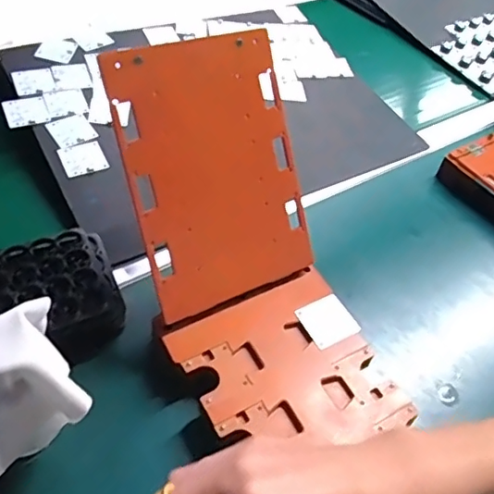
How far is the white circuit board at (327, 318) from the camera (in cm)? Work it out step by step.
Edges: (306, 332), (348, 311)
Physical span: about 4.5 cm
Span in the image = sqrt((348 - 306)^2 + (332 - 311)^2) = 47 px
Focal length: about 560 px
Depth = focal length * physical span / span in the image = 560 * 4.5 / 47 = 53.6 cm
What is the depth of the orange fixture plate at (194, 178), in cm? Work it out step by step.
Edges: (179, 42), (238, 298)
Physical span: about 23.7 cm
Span in the image = sqrt((238 - 179)^2 + (298 - 42)^2) = 263 px
Depth = focal length * physical span / span in the image = 560 * 23.7 / 263 = 50.5 cm
